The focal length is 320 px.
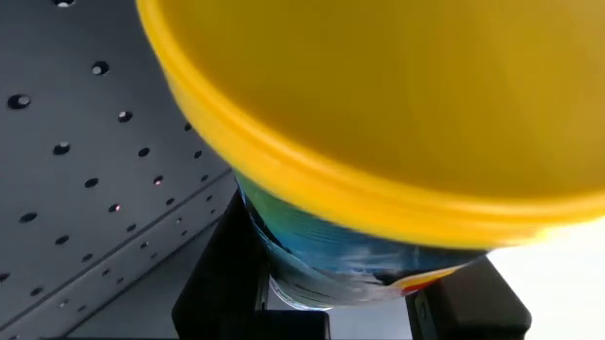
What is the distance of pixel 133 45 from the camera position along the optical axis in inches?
4.46

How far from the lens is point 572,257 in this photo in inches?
10.36

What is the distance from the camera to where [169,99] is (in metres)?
0.141

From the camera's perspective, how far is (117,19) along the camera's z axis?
0.104m

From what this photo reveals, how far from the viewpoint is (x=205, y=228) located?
9.84 inches

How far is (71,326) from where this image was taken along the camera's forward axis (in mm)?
199
